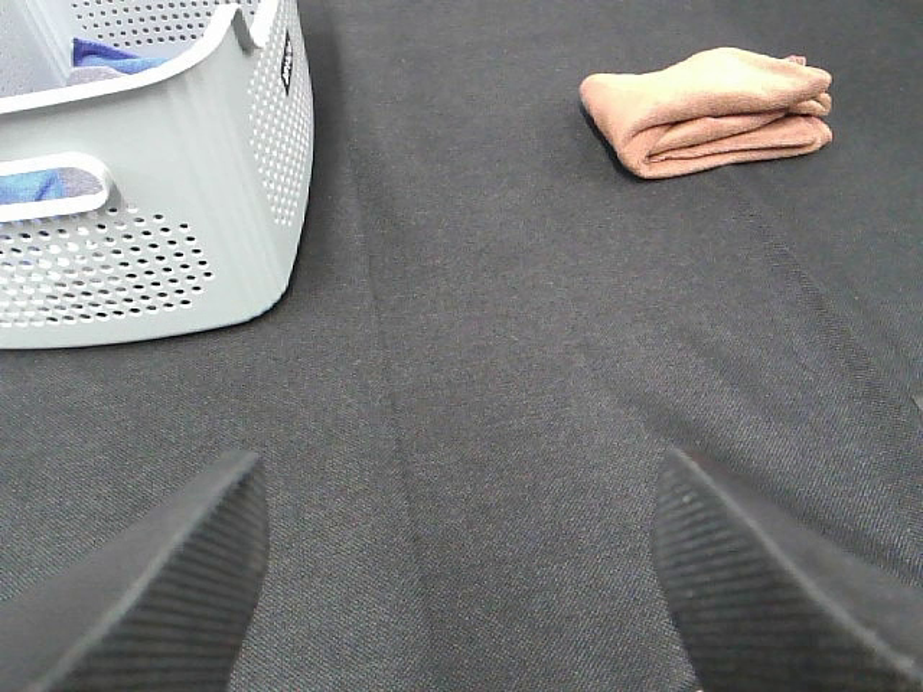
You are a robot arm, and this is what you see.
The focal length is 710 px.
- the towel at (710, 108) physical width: 9.1cm
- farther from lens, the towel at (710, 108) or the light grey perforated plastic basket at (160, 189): the towel
